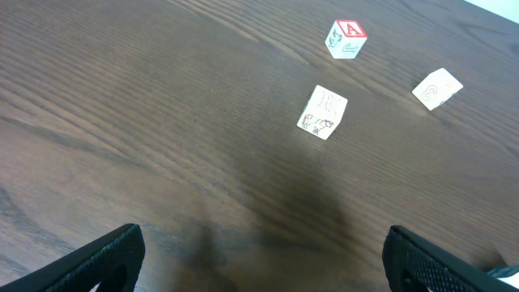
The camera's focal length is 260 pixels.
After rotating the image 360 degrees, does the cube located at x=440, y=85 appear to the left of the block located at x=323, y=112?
no
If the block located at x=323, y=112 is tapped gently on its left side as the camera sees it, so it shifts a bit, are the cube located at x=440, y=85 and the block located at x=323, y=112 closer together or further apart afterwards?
closer together
